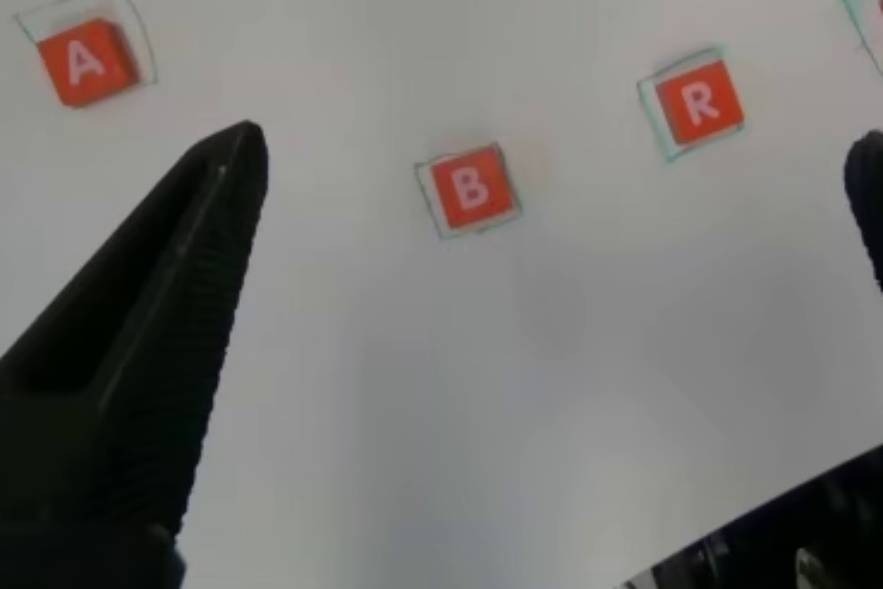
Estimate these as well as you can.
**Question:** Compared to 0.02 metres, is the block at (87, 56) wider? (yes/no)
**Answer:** Yes.

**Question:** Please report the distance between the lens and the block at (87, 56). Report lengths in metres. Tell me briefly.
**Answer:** Roughly 0.330 metres.

